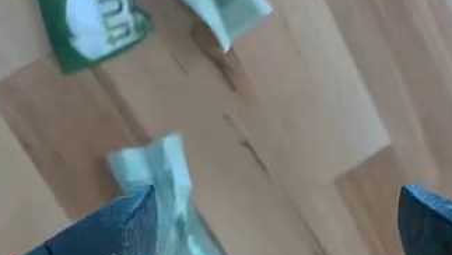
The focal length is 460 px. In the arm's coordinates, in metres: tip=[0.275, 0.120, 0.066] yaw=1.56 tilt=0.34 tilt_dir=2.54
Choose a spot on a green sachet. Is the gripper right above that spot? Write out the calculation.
Green sachet: at (98, 24)
Spot straight below the gripper: (229, 156)
Error right in the image: about -0.050 m
Error up in the image: about 0.050 m
Image right, in the arm's axes = (cos(yaw), sin(yaw)) = (cos(1.56), sin(1.56)) = (0.011, 1.000)
Image up, in the arm's axes = (-sin(yaw), cos(yaw)) = (-1.000, 0.011)
Move = error right * image right + error up * image up = -0.050 * (0.011, 1.000) + 0.050 * (-1.000, 0.011) = (-0.051, -0.049) m
Target = tip + move = (0.275, 0.120) + (-0.051, -0.049) = (0.224, 0.071) m
Distance to move = sqrt((-0.051)^2 + (-0.049)^2) = 0.071 m
Lined up (within 0.02 m)? 0.071 >= 0.02, so no
